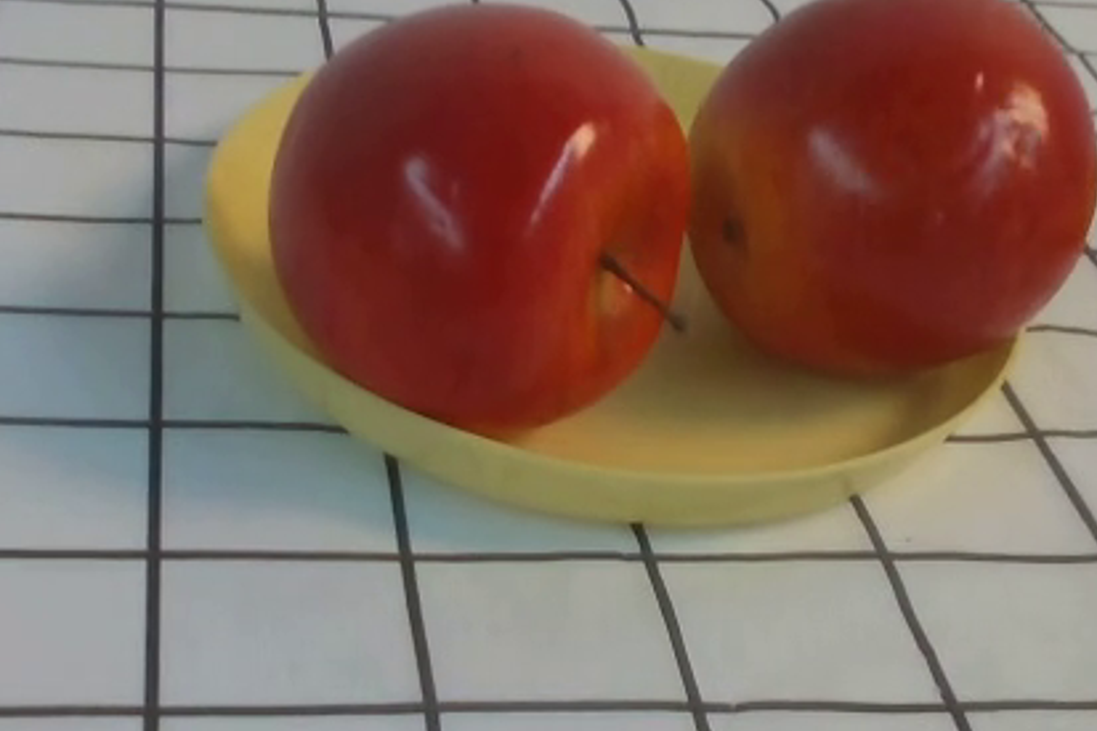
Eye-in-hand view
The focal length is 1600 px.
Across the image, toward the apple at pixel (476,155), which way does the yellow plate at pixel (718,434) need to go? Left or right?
Left
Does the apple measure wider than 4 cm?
Yes
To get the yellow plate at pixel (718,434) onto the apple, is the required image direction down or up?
Up
